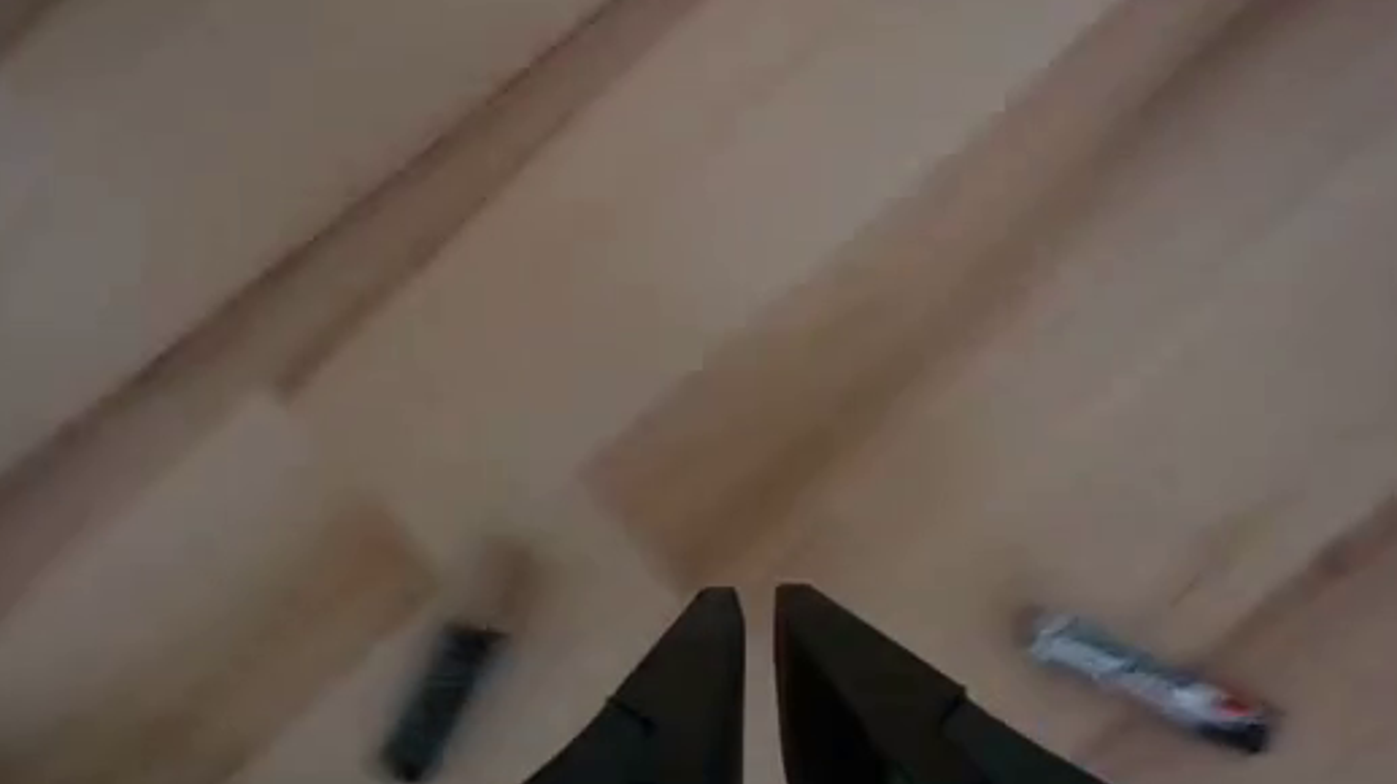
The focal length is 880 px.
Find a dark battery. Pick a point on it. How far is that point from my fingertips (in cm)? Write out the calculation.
Where the fingertips would meet: pixel (746, 628), depth ≈ 11.0 cm
Dark battery: pixel (439, 698), depth ≈ 15.2 cm
Ahead = object depth - fingertip depth = 15.2 - 11.0 = 4.2 cm
Right of the fingertips ≈ -4.9 cm
Down from the fingertips ≈ 2.0 cm
Straight-line distance = sqrt(ahead^2 + right^2 + down^2) = sqrt(4.2^2 + (-4.9)^2 + 2.0^2) = 6.8 cm
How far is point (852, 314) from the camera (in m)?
0.144
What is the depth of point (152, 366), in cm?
14.7
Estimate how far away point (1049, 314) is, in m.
0.144
